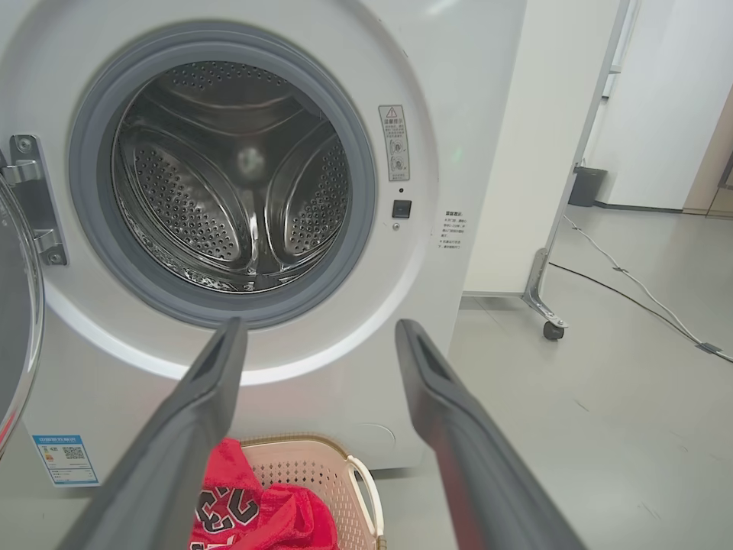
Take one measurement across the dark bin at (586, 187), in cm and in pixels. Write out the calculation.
Physical span ≈ 29.9 cm
Edges: (584, 206), (590, 168)
Apparent span = √((590 - 584)² + (206 - 168)²) = 38 px
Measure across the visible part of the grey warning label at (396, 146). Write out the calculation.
Physical span ≈ 8.0 cm
Edges: (390, 105), (401, 180)
Apparent span = √((401 - 390)² + (180 - 105)²) = 76 px
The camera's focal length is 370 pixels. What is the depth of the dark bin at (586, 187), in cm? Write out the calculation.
Distance = focal length × physical span / apparent span = 370 × 29.9 / 38 = 291.1 cm
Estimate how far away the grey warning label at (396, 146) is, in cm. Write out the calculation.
Distance = focal length × physical span / apparent span = 370 × 8.0 / 76 = 38.9 cm
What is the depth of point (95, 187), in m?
0.395
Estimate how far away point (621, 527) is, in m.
0.596
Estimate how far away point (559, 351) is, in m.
1.086
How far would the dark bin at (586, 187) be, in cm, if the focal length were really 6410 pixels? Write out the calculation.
Distance = focal length × physical span / apparent span = 6410 × 29.9 / 38 = 5043.7 cm
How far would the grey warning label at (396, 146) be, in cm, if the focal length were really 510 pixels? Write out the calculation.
Distance = focal length × physical span / apparent span = 510 × 8.0 / 76 = 53.7 cm
